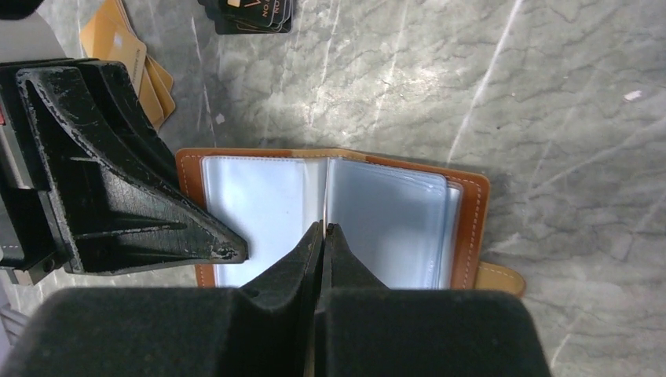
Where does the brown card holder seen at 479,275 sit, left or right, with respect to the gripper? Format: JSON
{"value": "right"}
